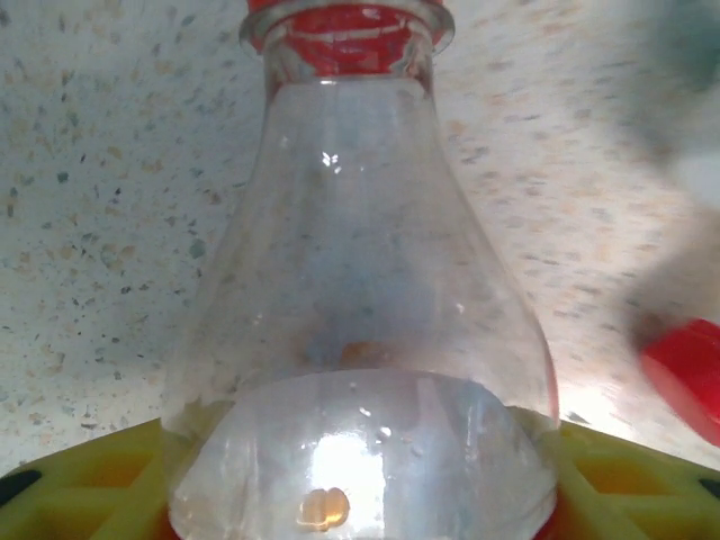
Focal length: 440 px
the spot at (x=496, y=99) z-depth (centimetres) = 11.9
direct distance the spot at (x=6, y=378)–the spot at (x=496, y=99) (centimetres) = 15.3
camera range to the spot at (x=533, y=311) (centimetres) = 12.4
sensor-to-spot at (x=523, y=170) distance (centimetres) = 12.1
